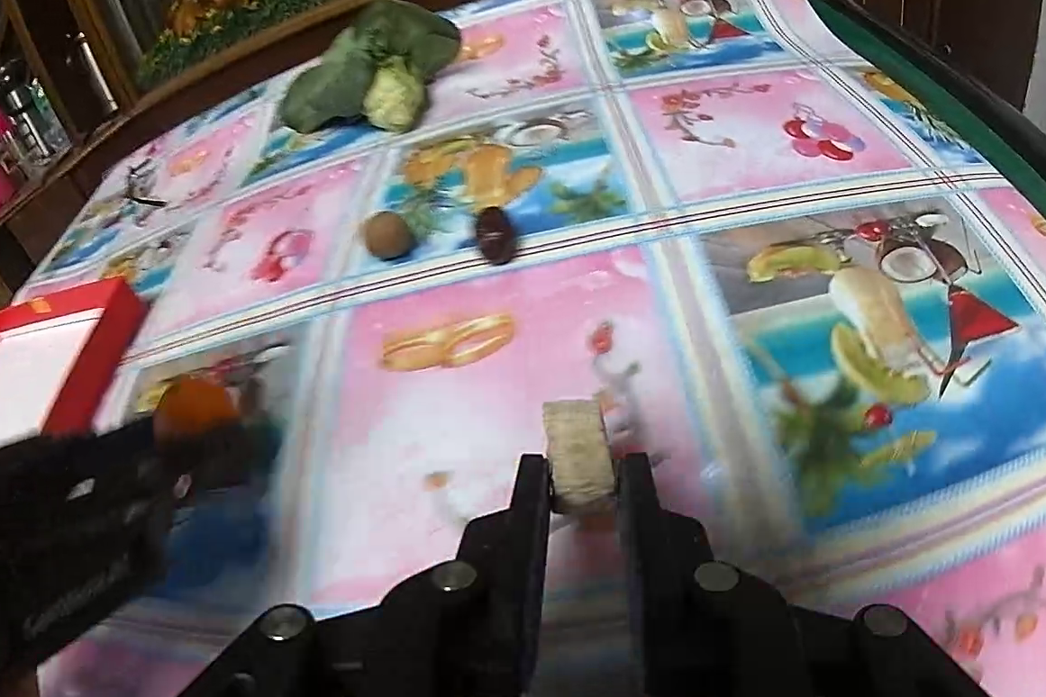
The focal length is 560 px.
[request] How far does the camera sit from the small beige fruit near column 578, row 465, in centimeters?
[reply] Roughly 11.5 cm.
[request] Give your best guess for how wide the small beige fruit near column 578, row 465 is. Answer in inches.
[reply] About 0.5 in, judging by the image.
